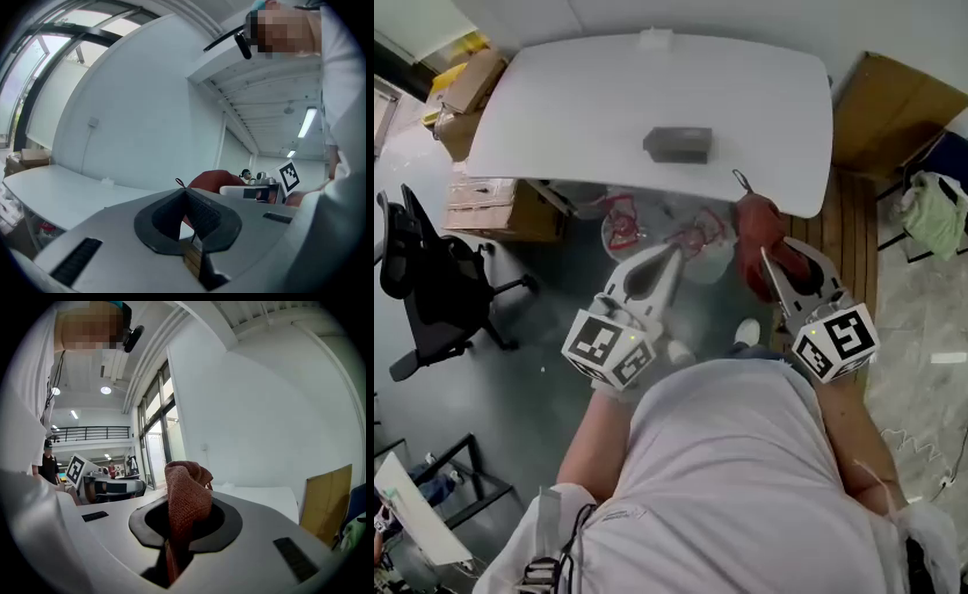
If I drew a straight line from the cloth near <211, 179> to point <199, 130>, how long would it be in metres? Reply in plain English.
The 3D distance between the cloth near <211, 179> and point <199, 130> comes to 1.26 meters.
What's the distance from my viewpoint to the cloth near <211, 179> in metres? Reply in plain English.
As far as I can tell, the cloth near <211, 179> is 0.19 meters from the camera.
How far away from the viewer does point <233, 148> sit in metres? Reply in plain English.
Relative to the camera, point <233, 148> sits at a depth of 2.59 meters.
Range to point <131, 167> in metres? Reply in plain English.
Point <131, 167> lies at roughly 0.81 meters from the camera.
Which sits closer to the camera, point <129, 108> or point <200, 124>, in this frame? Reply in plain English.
Looking at point <129, 108> and point <200, 124>, the camera sits closer to point <129, 108>.
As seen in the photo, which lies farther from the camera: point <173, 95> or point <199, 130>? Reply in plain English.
In terms of distance to the camera, between point <173, 95> and point <199, 130> the larger belongs to point <199, 130>.
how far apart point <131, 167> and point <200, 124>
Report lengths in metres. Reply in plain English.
The 3D distance between point <131, 167> and point <200, 124> comes to 1.13 meters.
